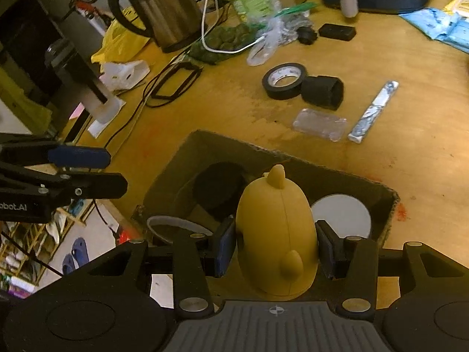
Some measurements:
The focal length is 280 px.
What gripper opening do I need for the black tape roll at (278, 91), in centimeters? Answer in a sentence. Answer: The black tape roll at (278, 91) is roughly 6.8 cm across.
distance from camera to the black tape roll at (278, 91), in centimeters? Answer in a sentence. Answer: In camera coordinates, the black tape roll at (278, 91) has a depth of 40.5 cm.
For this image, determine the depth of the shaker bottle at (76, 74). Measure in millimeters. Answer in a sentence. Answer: The shaker bottle at (76, 74) has a depth from the camera of 461 mm.
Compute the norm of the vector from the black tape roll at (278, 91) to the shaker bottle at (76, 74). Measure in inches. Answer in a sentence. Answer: Taking depth into account, the black tape roll at (278, 91) and the shaker bottle at (76, 74) are 17.4 in apart.
